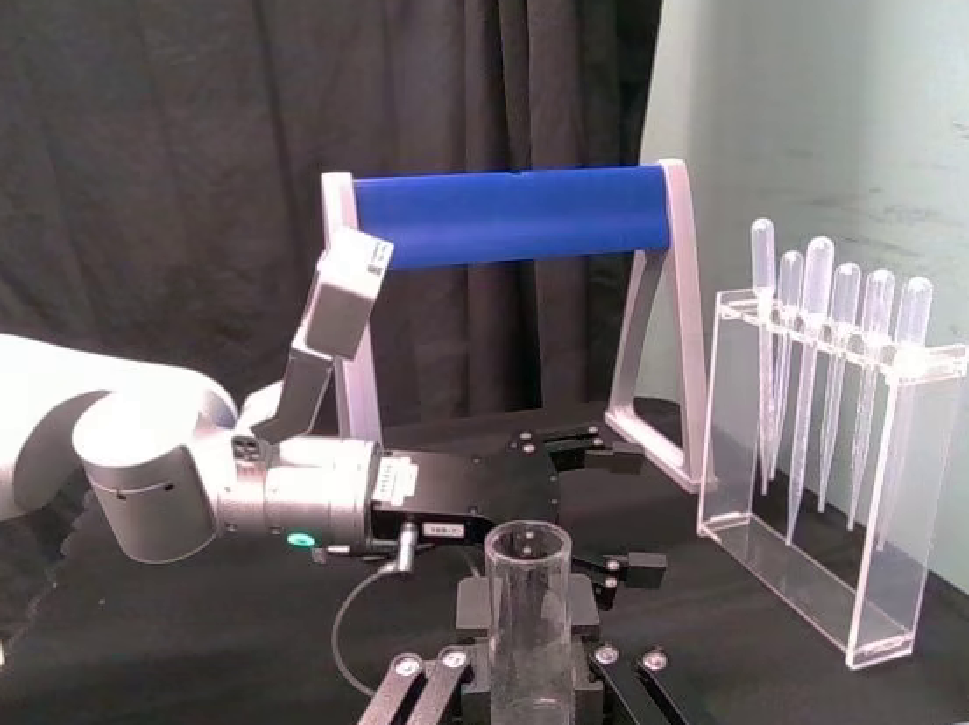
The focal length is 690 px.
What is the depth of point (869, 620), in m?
0.40
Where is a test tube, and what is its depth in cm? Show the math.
Pixel: (524, 580)
Endpoints: (490, 630), (571, 629)
Apparent span = √((571 − 490)² + (630 − 629)²) = 81 px
Real span ≈ 1.7 cm
Distance from the camera = focal length × real span / apparent span = 690 × 1.7 / 81 = 14.5 cm
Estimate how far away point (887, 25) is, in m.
0.80
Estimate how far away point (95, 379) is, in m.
0.39
